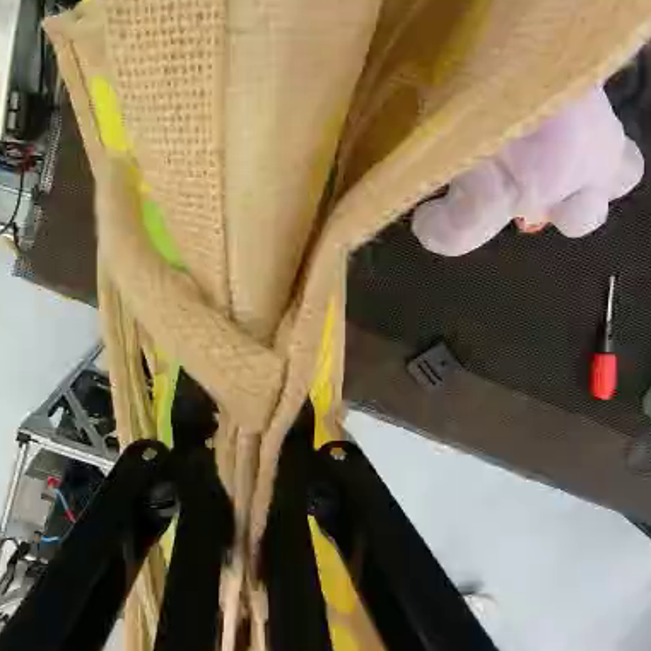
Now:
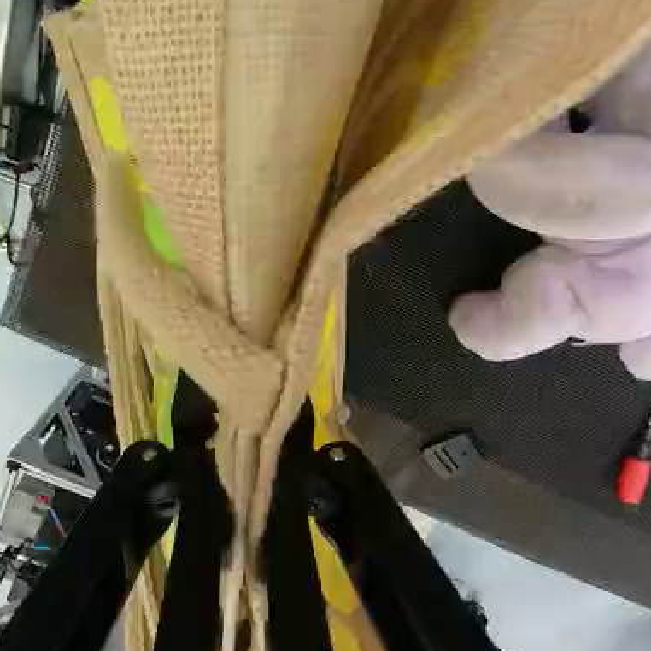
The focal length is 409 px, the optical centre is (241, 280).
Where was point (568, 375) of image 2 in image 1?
[525, 271]
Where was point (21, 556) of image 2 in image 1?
[29, 555]
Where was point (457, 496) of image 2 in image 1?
[445, 411]
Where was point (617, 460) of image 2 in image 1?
[586, 358]
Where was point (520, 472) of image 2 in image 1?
[498, 379]
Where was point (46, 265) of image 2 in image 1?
[56, 212]
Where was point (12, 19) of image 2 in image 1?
[20, 16]
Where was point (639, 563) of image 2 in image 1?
[629, 469]
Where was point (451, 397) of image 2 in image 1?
[426, 307]
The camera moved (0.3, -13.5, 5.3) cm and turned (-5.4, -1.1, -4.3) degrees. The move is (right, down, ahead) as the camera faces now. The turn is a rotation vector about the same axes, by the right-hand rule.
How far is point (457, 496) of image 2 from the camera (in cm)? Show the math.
In image 1: (445, 411)
Lens distortion: small
Without the rotation = (445, 411) rotated by (5.4, 1.1, 4.3) degrees = (440, 385)
Parallax in y = 385 - 496 = -111 px
Pixels from centre = 385 - 280 = 105 px
Depth = (focal length · move down - pixels from centre · move ahead) / parallax = (409 · (-13.5) - 105 · 5.3) / (-111) = (-5521.5 - 556.5) / (-111) = -6078 / (-111) = 54.8 cm
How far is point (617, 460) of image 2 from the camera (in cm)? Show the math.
In image 1: (586, 358)
Lens distortion: too large to triangulate
Depth by eye ≈ 50.0 cm
